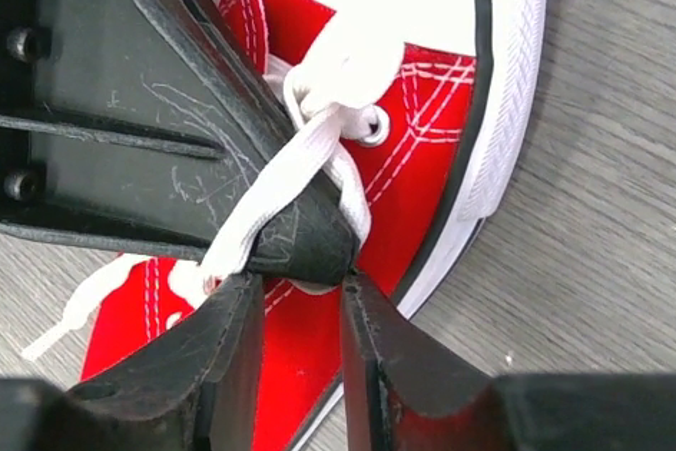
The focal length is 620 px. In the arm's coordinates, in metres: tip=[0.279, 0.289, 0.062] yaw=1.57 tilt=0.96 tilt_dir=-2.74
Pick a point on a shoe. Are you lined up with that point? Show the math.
Shoe: pixel (381, 0)
Spot straight below the gripper: (376, 262)
Gap right in the image ≈ 0.020 m
Gap up in the image ≈ 0.065 m
Image right, in the arm's axes = (cos(yaw), sin(yaw)) = (cos(1.57), sin(1.57)) = (0.001, 1.000)
Image up, in the arm's axes = (-sin(yaw), cos(yaw)) = (-1.000, 0.001)
Move = gap right × image right + gap up × image up = 0.020 × (0.001, 1.000) + 0.065 × (-1.000, 0.001) = (-0.065, 0.020) m
Target = tip + move = (0.279, 0.289) + (-0.065, 0.020) = (0.214, 0.309) m
Distance to move = √((-0.065)² + 0.020²) = 0.068 m
Lined up (within 0.02 m)? 0.068 ≥ 0.02, so no
